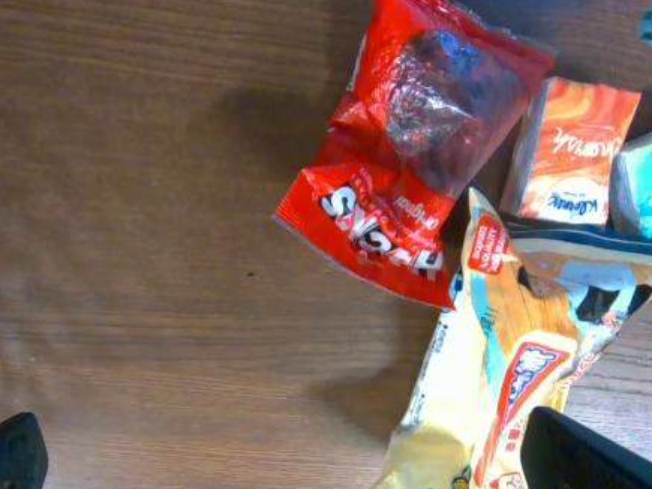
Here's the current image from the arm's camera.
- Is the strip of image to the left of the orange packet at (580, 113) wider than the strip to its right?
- yes
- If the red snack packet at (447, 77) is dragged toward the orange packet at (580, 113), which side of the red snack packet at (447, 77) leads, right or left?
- right
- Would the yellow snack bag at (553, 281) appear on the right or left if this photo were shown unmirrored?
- right
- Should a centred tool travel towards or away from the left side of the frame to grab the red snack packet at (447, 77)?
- away from
